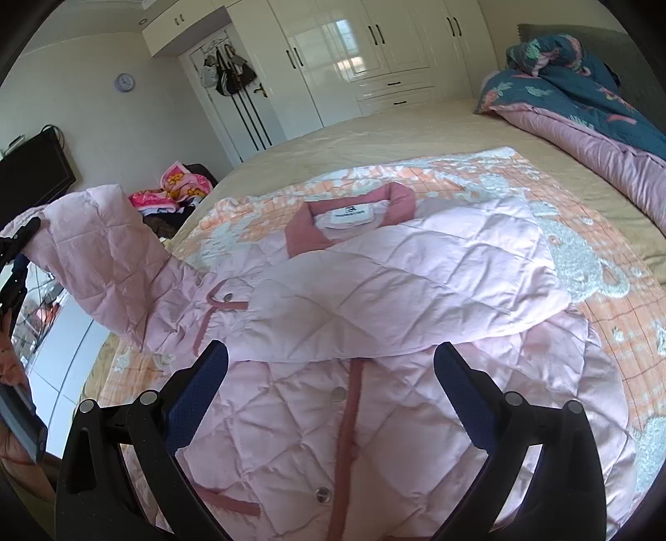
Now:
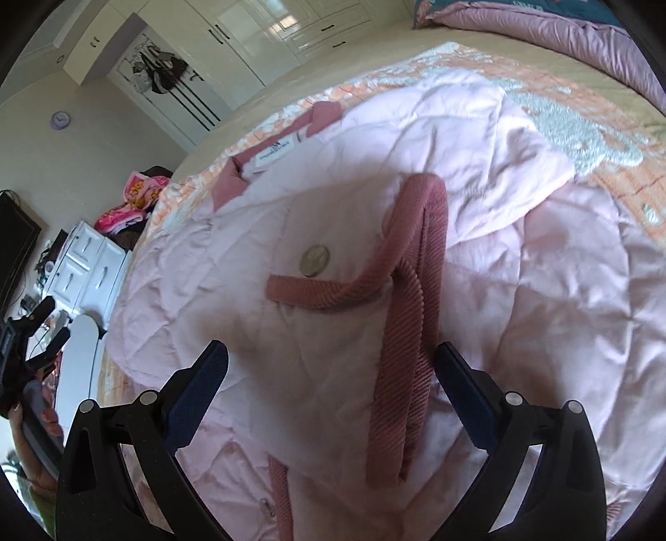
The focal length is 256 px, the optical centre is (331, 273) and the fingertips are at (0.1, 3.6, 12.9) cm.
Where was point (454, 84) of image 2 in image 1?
[509, 217]
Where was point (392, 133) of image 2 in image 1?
[461, 250]
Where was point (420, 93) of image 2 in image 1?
[484, 218]
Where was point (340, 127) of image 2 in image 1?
[421, 227]
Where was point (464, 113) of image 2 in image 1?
[511, 249]
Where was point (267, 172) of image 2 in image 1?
[352, 239]
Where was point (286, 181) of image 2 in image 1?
[371, 255]
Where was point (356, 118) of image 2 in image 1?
[435, 225]
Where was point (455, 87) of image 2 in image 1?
[509, 223]
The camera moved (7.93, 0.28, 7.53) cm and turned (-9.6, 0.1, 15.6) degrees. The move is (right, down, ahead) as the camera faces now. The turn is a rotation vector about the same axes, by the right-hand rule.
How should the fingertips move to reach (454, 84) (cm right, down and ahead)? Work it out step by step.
Match in image 1: (509, 217)
Lens distortion: too large to triangulate
Depth by eye ≈ 16.2 cm
Right of the camera ≈ 11.0 cm
Down from the camera ≈ -16.9 cm
Offset = (right, down, depth) - fingertips = (11.0, -16.9, 16.2) - (0.1, 3.6, 12.9) = (10.9, -20.5, 3.3) cm
Between the fingers? no
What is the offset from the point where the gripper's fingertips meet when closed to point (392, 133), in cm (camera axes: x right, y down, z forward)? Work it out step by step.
Match in image 1: (461, 250)
Lens distortion: too large to triangulate
Depth by eye ≈ 17.2 cm
Right of the camera ≈ 4.7 cm
Down from the camera ≈ -10.8 cm
Offset = (right, down, depth) - fingertips = (4.7, -10.8, 17.2) - (0.1, 3.6, 12.9) = (4.6, -14.4, 4.3) cm
Between the fingers? no
